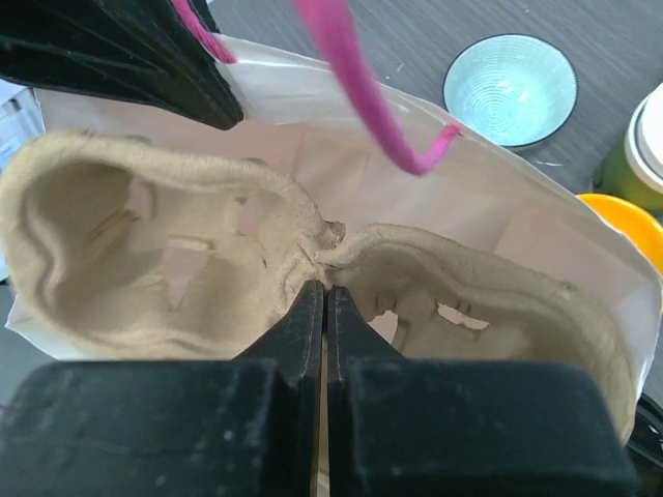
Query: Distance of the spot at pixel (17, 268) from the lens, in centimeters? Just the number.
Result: 13.6
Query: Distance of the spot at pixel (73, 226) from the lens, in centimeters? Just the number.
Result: 14.4
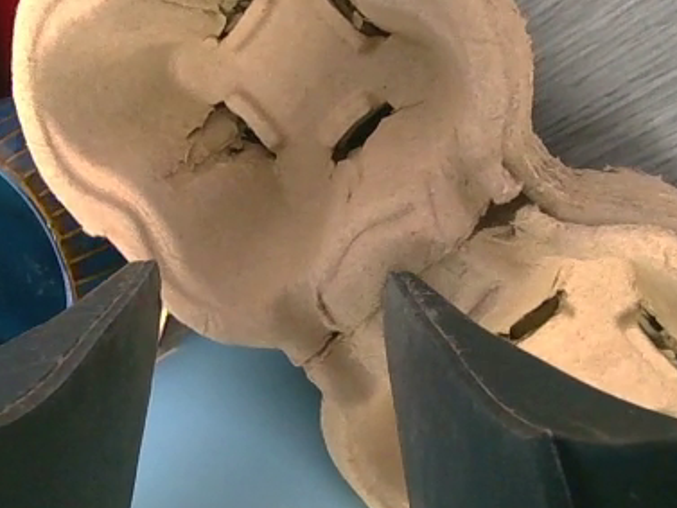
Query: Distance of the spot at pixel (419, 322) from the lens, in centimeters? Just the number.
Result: 12.1
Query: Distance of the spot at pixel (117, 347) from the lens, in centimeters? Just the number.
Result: 11.4
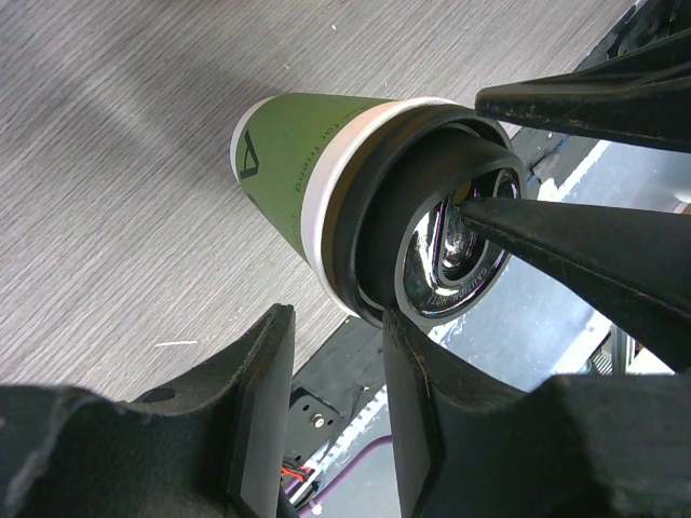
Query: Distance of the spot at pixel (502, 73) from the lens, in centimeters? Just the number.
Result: 31.9
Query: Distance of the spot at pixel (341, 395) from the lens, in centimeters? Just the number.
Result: 36.8
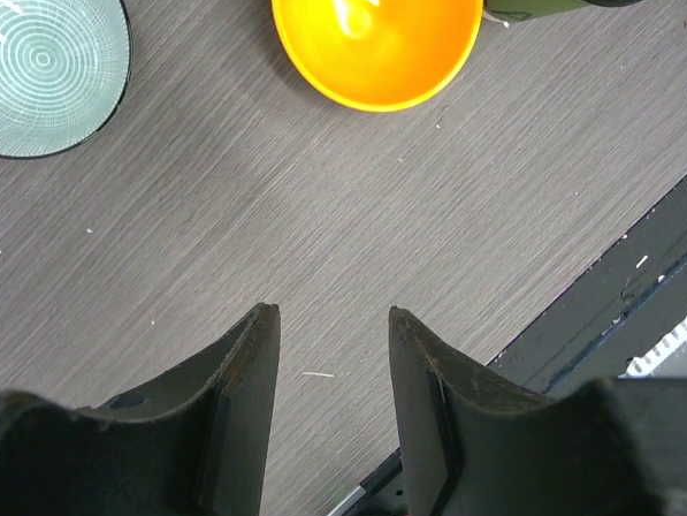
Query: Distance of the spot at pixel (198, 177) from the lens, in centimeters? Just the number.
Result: 29.1
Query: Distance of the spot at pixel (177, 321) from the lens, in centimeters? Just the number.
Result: 31.3
